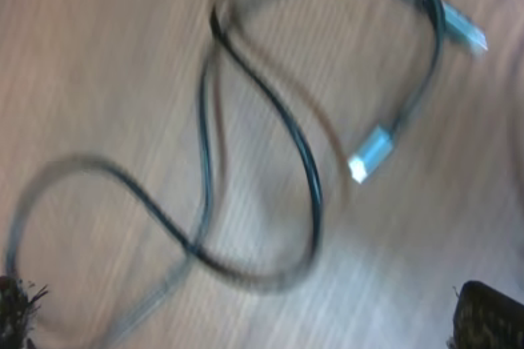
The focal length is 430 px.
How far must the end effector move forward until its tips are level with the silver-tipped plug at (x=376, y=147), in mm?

141mm

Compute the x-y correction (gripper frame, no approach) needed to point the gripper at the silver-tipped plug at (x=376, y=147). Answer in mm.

70mm right and 28mm down

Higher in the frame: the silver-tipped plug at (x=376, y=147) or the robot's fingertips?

the silver-tipped plug at (x=376, y=147)

